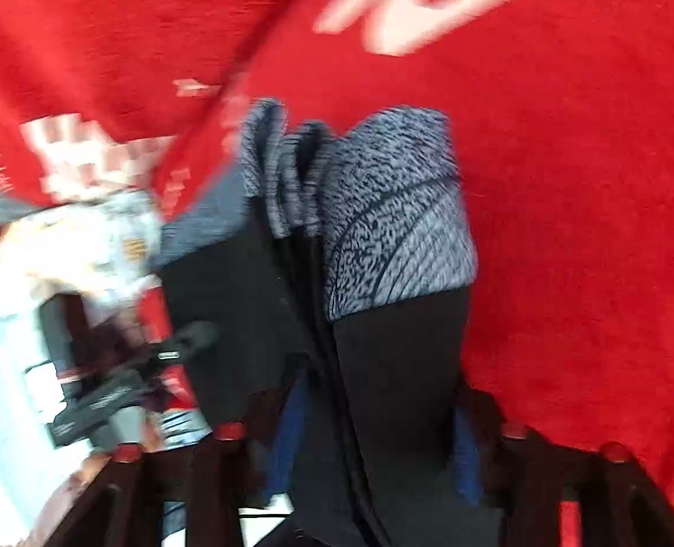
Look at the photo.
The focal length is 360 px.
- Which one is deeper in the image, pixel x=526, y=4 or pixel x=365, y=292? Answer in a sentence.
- It would be pixel x=526, y=4.
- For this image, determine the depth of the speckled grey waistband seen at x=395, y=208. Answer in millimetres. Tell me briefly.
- Approximately 107 mm.
